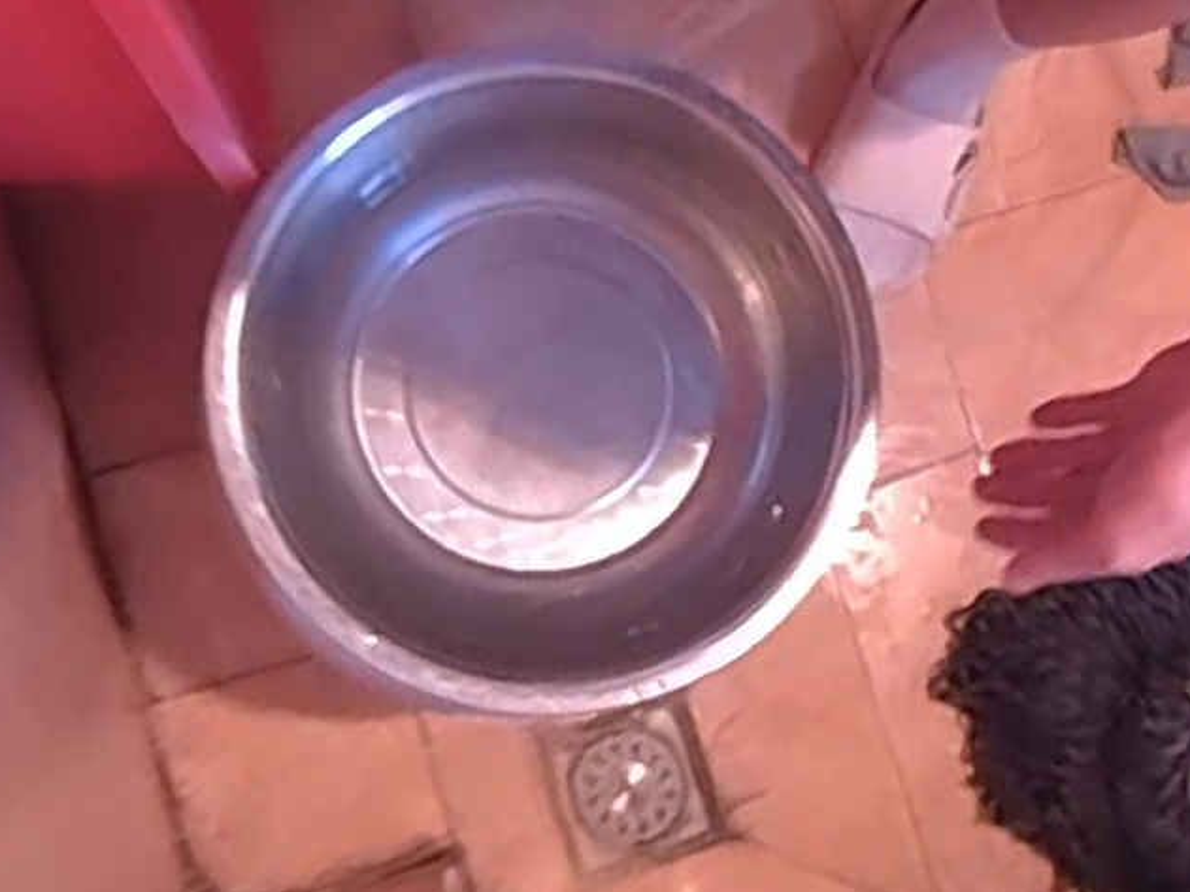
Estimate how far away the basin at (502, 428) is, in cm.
66.1
